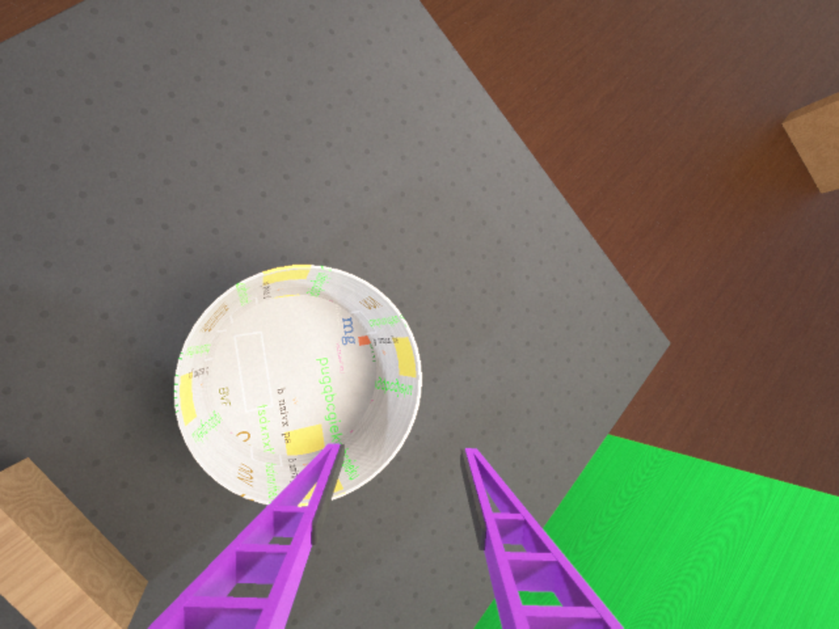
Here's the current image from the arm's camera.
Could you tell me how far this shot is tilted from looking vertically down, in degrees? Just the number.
22
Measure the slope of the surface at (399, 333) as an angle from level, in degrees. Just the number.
86
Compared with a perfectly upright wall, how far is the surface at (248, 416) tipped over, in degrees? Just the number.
90
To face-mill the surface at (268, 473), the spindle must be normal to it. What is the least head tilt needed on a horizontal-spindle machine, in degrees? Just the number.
8
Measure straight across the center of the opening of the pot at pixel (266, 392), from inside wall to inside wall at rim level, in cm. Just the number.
13.1
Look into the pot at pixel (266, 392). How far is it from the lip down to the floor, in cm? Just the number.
6.8
